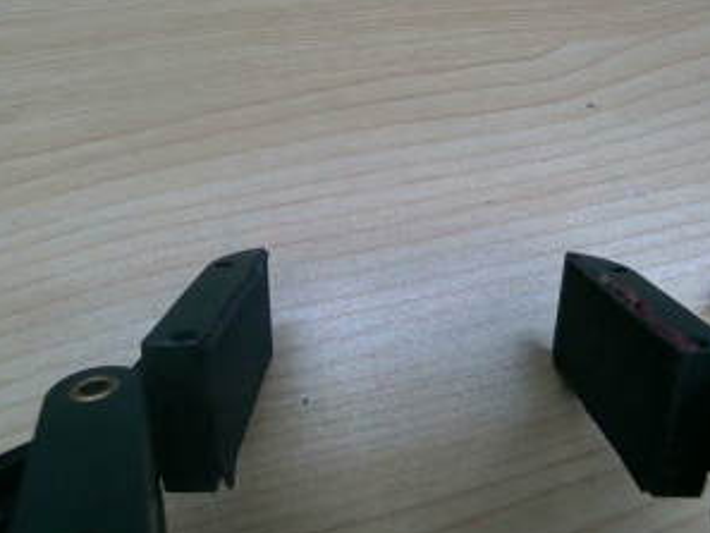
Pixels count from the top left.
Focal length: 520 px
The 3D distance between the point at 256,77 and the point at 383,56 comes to 0.038 m.
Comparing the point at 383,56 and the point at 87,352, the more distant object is the point at 383,56.
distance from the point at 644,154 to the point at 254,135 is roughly 0.104 m
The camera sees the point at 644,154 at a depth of 0.135 m.
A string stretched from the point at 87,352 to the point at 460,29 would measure 0.137 m.
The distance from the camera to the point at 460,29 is 0.160 m.
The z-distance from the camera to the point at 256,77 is 0.150 m.
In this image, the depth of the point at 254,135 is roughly 0.139 m.
